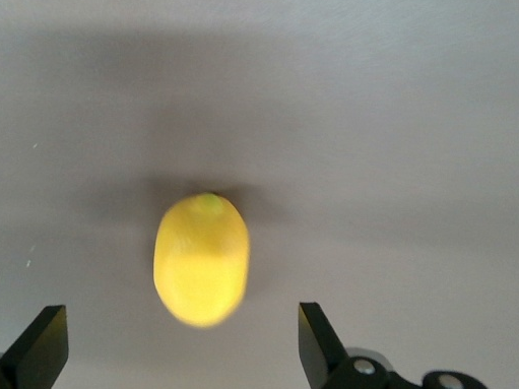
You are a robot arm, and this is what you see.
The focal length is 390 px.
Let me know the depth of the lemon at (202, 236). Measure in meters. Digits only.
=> 0.230
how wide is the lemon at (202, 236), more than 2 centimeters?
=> Yep
